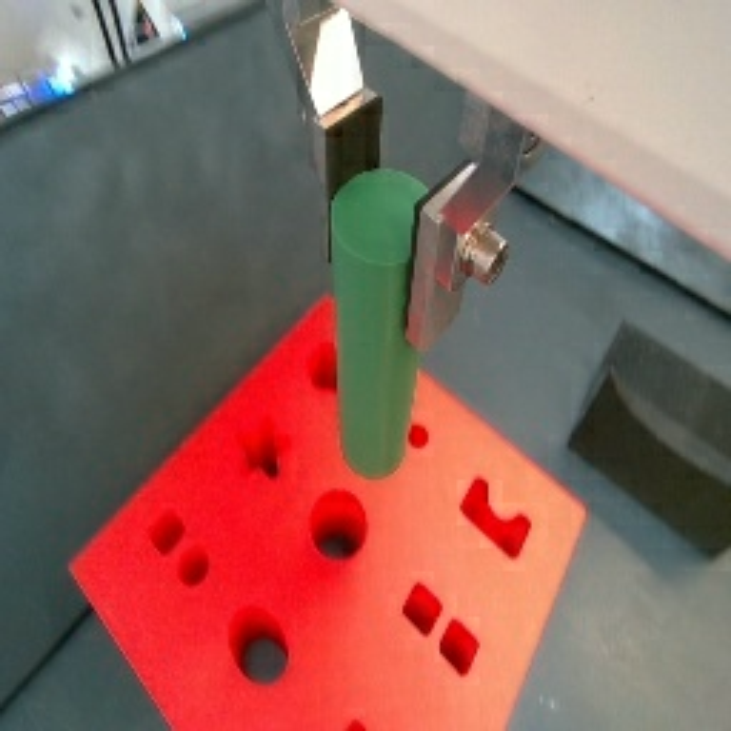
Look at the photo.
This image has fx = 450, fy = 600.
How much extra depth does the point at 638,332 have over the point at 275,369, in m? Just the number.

0.063

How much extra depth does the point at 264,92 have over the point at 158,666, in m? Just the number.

0.138

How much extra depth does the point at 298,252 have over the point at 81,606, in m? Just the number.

0.105

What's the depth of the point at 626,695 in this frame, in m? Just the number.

0.290

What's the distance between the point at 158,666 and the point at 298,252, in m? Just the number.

0.256

